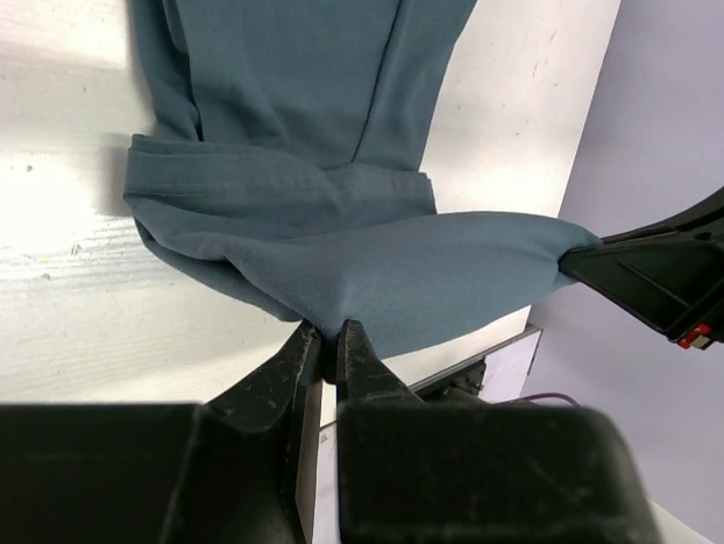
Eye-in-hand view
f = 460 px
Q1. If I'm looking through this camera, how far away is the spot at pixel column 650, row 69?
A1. roughly 63.8 cm

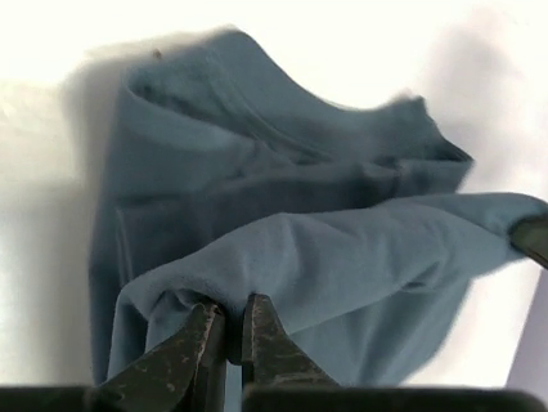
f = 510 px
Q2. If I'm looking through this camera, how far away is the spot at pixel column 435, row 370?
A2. roughly 48.3 cm

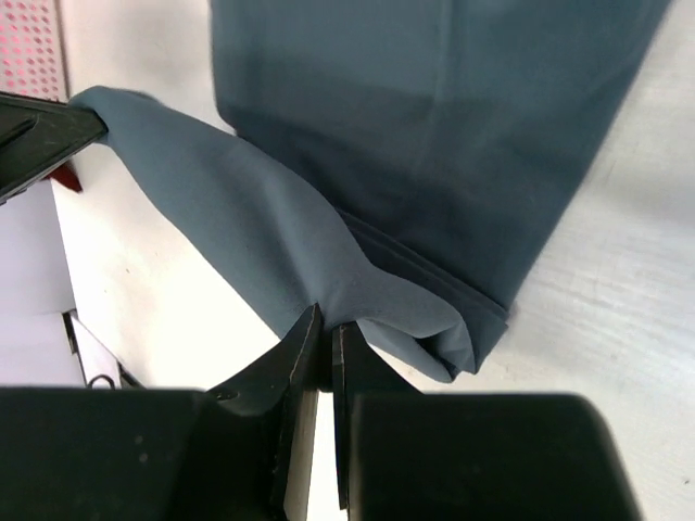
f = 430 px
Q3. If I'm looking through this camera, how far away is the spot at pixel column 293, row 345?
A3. roughly 10.1 cm

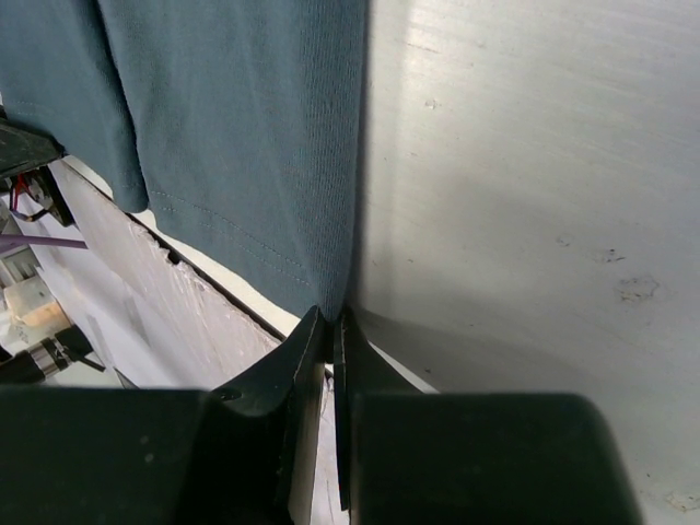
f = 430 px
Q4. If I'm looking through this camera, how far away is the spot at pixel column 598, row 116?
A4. roughly 6.9 cm

